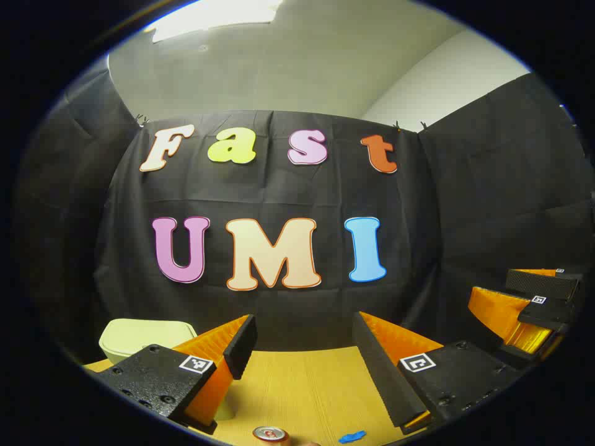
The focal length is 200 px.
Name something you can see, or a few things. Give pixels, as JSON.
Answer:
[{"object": "metal pop can", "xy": [270, 433]}, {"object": "small blue scrap", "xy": [352, 437]}, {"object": "pale cream plastic garbage bin", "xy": [140, 337]}, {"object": "light wooden bench", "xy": [307, 384]}]

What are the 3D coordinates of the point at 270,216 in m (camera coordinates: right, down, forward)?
(-0.102, -0.028, 0.739)

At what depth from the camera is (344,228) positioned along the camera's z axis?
735 millimetres

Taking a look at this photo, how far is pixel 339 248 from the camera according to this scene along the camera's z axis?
71.3cm

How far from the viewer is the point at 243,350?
0.338 feet

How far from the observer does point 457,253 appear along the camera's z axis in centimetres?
65.0

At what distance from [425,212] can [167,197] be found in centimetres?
115.3

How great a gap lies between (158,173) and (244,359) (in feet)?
3.113

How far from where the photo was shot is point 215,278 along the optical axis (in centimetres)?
66.5

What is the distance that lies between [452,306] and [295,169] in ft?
3.217

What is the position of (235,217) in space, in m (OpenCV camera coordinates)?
(-0.233, -0.026, 0.724)

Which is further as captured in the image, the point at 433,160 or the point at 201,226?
the point at 433,160

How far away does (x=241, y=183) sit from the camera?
770 millimetres

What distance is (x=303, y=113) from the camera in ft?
3.085

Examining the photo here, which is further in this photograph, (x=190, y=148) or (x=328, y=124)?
(x=328, y=124)

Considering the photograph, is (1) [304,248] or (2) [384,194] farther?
(2) [384,194]

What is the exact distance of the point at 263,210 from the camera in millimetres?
746

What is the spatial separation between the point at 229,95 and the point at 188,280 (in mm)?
2232
